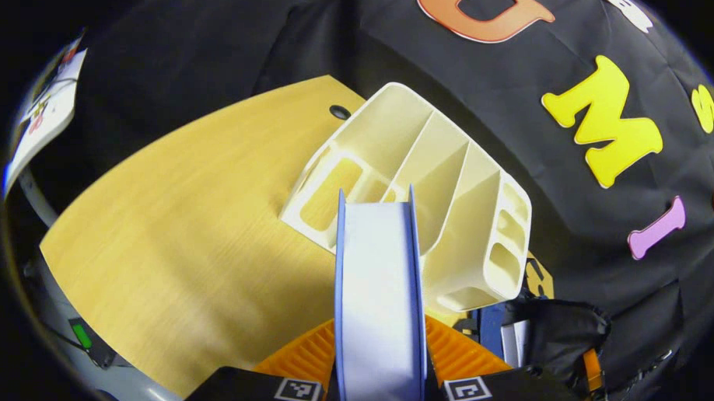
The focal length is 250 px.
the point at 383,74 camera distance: 553 millimetres
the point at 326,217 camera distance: 340 millimetres
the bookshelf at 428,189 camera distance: 383 millimetres
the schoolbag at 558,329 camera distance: 297 millimetres
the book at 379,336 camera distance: 93 millimetres
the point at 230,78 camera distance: 606 millimetres
